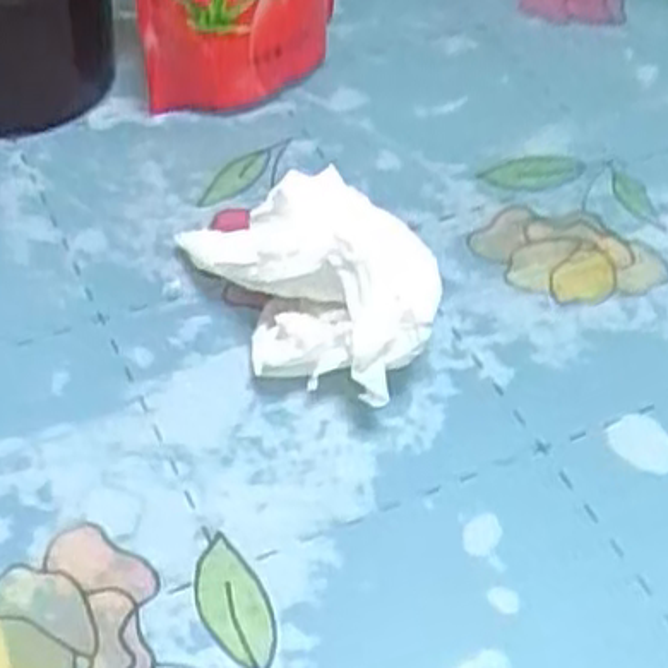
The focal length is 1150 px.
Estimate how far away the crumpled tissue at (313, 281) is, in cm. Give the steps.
Opposite edges: (266, 195), (387, 402)
Actual span ≈ 7.1 cm
Apparent span = √((387 − 266)² + (402 − 195)²) = 240 px
Depth = focal length × actual span ÷ apparent span = 1150 × 7.1 ÷ 240 = 34.0 cm
